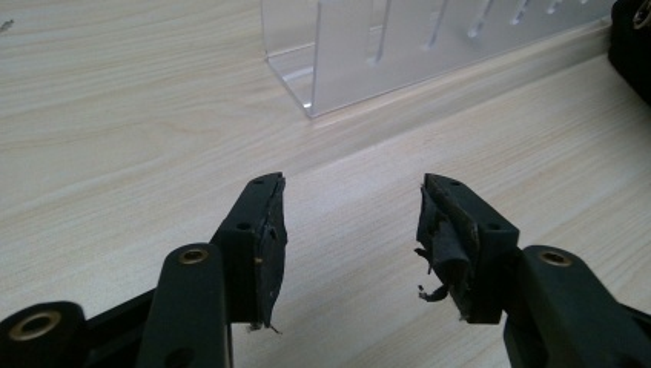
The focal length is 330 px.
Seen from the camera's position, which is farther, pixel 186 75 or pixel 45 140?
pixel 186 75

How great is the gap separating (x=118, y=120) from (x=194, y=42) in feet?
0.27

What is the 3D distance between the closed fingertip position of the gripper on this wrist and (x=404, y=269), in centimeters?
5.6

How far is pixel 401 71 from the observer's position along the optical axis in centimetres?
21.0

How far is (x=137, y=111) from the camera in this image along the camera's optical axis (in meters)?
0.19

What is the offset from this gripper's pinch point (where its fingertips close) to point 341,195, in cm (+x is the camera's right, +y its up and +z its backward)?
(-0.1, 0.2, -5.9)

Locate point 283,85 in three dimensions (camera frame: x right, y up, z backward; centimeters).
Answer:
(-2.8, 6.5, -21.7)

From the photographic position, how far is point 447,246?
0.08 m

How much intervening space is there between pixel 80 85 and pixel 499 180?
0.837 ft

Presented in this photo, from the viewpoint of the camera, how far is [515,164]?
0.19 metres

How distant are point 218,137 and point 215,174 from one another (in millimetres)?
26

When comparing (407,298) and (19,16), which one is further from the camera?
(19,16)

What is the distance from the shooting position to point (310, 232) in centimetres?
15.9

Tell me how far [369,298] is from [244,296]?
0.08 m

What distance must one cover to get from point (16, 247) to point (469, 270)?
0.18 metres

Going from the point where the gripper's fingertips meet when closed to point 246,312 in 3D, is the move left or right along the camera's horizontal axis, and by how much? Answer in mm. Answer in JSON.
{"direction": "left", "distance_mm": 28}

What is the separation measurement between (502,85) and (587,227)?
0.372 ft

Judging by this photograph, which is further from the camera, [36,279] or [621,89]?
[621,89]

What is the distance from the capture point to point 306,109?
0.672 feet

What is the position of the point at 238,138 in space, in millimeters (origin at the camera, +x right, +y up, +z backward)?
(-49, 26, -189)

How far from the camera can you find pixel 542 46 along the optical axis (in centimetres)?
27.0

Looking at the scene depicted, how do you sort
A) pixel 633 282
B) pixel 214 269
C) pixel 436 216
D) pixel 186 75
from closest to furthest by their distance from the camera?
pixel 214 269
pixel 436 216
pixel 633 282
pixel 186 75

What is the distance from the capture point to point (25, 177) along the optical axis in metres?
0.16

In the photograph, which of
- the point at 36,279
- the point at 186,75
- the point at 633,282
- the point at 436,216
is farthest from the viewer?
the point at 186,75

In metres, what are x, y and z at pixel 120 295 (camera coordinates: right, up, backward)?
(-0.084, -0.046, -0.136)

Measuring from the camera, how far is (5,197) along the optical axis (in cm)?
15.6

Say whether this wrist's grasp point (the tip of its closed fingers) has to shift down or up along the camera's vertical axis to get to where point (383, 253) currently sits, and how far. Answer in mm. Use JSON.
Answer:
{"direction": "down", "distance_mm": 25}
